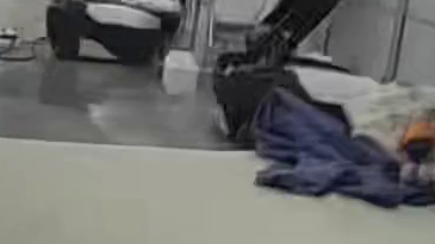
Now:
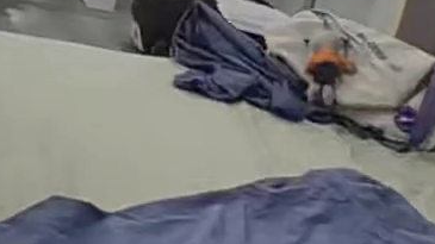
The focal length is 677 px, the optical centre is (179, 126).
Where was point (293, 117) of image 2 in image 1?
[389, 203]
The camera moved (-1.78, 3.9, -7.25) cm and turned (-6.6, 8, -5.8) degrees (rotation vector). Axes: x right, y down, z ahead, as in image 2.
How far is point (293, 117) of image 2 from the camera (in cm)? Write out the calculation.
Same point in image 1: (389, 203)
Lens distortion: too large to triangulate
Estimated depth ≈ 105.9 cm
